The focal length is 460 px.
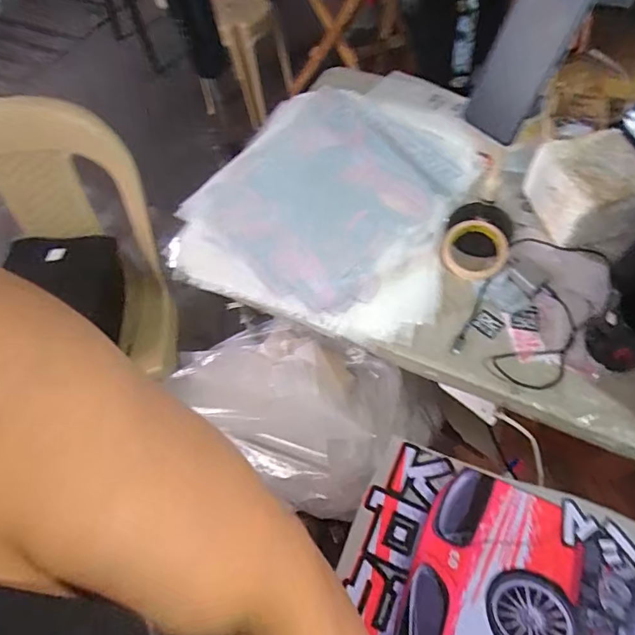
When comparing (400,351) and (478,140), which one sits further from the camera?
(478,140)

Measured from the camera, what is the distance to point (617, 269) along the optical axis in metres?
0.682

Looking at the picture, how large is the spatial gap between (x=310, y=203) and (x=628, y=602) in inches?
26.39

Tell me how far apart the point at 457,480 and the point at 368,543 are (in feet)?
0.341

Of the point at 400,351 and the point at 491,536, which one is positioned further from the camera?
the point at 400,351

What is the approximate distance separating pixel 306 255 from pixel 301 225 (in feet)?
0.229

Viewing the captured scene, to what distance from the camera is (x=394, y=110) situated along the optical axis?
0.892 metres

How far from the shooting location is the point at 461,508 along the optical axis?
450 mm

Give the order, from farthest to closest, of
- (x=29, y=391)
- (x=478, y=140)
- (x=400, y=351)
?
(x=478, y=140), (x=400, y=351), (x=29, y=391)

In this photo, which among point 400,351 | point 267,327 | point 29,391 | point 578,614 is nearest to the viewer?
point 29,391

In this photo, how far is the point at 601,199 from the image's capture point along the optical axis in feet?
2.064

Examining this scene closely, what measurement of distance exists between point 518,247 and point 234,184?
536mm

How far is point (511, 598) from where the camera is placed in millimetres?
410

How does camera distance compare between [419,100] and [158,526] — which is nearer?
[158,526]

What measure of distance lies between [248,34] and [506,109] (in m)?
1.905

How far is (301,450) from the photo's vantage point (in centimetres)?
98.1

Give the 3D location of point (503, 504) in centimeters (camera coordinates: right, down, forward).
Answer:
(17.9, 17.7, 44.2)

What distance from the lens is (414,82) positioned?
99.2 centimetres

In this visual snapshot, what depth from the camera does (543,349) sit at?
65.0 centimetres

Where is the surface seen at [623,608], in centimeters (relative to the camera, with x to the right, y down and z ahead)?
(26.4, 24.9, 39.6)

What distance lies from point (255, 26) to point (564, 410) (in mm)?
2086

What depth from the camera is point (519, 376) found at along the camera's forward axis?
0.638 m

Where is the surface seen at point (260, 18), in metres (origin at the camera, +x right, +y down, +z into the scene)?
(-0.256, -1.343, 1.956)
